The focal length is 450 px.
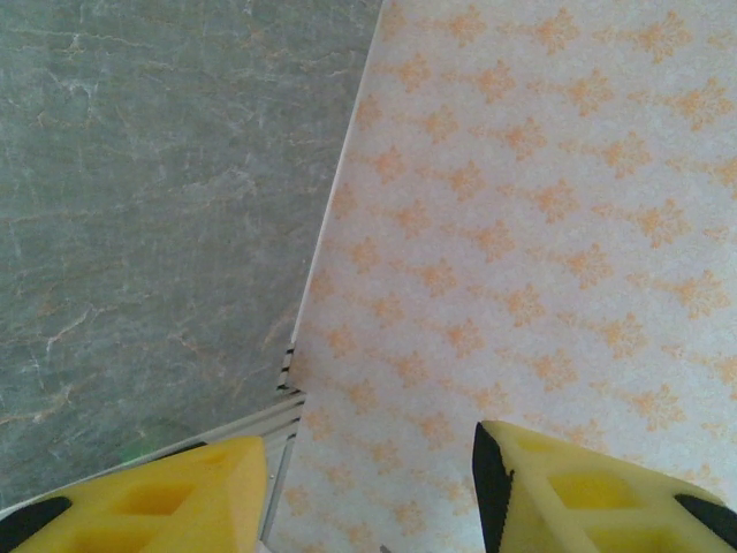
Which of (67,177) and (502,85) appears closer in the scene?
(67,177)

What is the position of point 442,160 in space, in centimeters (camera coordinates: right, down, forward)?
(11.6, -17.0, 65.8)

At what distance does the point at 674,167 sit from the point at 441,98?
1.029 feet

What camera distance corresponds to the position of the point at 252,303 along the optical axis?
558mm

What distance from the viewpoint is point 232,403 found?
0.579m

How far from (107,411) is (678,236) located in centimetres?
64.5

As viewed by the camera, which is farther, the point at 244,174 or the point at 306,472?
the point at 306,472

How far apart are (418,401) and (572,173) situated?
0.380m

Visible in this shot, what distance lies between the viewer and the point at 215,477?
0.230ft

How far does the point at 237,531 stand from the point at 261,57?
0.466 metres

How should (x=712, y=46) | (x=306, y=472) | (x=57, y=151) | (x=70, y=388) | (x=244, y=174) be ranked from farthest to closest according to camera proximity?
(x=306, y=472)
(x=712, y=46)
(x=244, y=174)
(x=70, y=388)
(x=57, y=151)

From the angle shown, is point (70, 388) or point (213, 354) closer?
point (70, 388)

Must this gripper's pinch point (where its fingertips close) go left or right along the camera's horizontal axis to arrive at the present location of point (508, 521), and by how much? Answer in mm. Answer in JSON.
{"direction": "right", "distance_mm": 23}

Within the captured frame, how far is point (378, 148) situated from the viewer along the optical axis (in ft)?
2.305

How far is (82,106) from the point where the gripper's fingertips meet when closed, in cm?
34.0

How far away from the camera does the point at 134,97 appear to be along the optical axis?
13.79 inches

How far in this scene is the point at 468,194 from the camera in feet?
2.104

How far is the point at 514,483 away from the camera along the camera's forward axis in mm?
69

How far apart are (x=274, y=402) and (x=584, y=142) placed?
562 mm

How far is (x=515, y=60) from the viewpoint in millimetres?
615

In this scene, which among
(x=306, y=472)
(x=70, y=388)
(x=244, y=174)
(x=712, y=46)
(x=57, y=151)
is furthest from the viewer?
(x=306, y=472)

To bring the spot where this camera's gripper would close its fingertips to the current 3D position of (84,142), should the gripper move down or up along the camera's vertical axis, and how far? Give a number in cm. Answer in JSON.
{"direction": "up", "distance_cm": 13.4}

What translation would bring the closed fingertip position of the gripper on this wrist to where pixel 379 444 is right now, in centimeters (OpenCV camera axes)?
(2.4, 22.2, 60.3)

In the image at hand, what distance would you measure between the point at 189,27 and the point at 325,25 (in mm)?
196

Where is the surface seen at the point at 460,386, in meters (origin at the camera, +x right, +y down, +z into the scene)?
(0.138, 0.155, 0.643)

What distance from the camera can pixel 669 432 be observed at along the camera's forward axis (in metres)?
0.533

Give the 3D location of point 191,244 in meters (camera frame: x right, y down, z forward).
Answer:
(-0.169, -0.032, 0.445)
